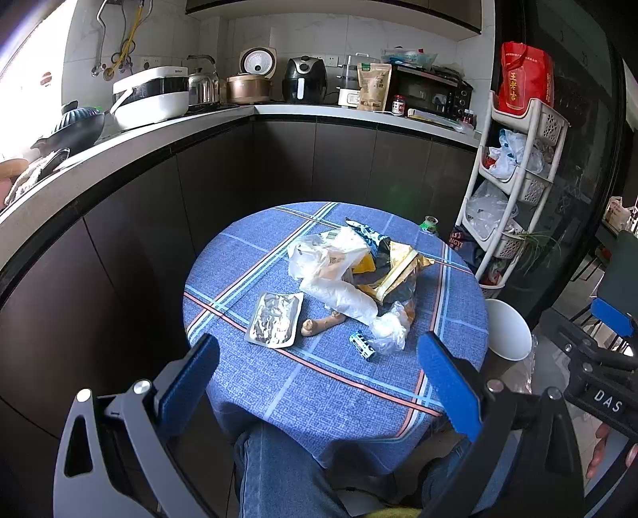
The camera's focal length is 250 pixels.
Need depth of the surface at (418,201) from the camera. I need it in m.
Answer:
1.300 metres
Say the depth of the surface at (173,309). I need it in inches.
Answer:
24.1 inches
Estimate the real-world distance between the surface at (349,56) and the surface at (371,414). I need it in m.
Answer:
1.599 metres
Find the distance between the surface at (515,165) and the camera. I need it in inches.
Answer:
26.5 inches
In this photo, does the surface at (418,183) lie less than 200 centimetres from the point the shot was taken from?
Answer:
Yes
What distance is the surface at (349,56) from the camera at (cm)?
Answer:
103.5 centimetres
